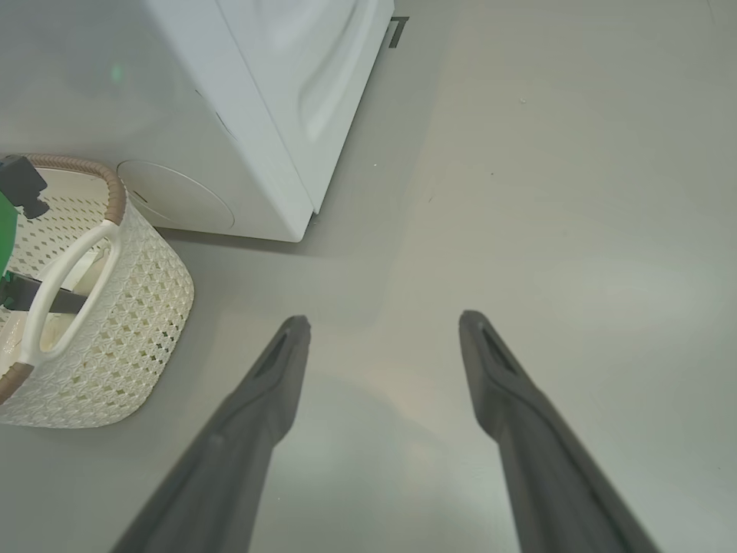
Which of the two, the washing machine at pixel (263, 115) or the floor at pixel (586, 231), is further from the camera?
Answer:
floor
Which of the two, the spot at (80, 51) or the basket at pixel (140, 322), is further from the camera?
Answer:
basket at pixel (140, 322)
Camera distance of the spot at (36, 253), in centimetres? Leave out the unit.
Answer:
45.7
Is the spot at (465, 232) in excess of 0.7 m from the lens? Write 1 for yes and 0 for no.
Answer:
0
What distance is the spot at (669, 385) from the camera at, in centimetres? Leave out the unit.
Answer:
29.2
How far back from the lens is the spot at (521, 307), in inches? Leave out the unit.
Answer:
13.5
